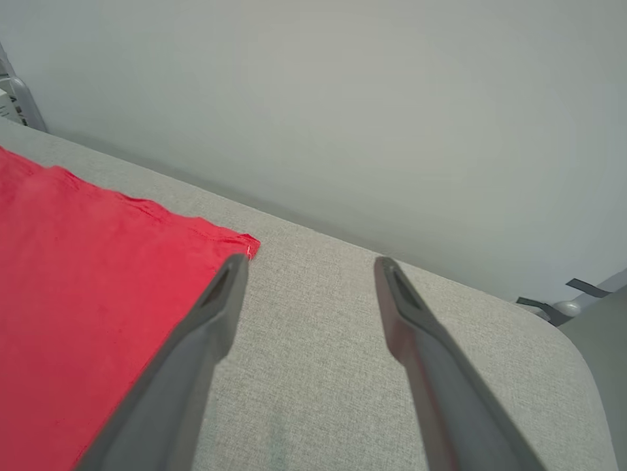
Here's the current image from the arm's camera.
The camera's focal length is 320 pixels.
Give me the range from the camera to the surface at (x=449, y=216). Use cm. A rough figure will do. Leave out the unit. 52
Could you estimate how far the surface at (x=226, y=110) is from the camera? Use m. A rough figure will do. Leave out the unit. 0.51
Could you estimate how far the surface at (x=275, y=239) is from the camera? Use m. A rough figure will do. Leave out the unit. 0.37
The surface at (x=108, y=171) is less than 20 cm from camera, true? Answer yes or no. No
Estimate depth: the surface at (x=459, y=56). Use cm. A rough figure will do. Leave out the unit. 36
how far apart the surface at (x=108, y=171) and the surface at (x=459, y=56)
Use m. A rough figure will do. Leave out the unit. 0.43
